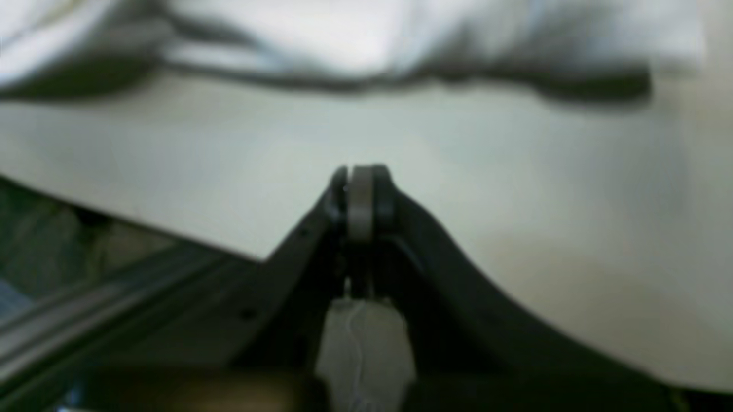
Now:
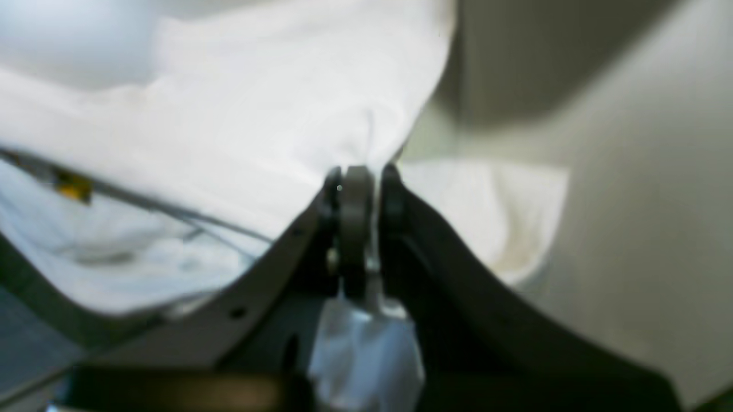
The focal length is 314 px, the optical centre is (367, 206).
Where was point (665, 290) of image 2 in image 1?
out of view
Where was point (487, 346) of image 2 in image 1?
on the gripper
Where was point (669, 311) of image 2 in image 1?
out of view
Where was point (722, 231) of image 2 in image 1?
out of view
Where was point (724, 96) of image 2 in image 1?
out of view
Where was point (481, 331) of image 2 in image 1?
on the gripper
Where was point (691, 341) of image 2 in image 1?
out of view
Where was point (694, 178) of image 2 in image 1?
out of view
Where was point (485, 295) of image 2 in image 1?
on the gripper
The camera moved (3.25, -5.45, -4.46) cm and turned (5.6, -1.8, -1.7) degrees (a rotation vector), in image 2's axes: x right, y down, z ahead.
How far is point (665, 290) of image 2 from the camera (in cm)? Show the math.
Match in image 1: out of view, so can't triangulate
Estimated depth ≈ 13.5 cm
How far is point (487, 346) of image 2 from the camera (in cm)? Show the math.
Match in image 1: it moves with the camera, so can't triangulate
Estimated depth ≈ 5.2 cm
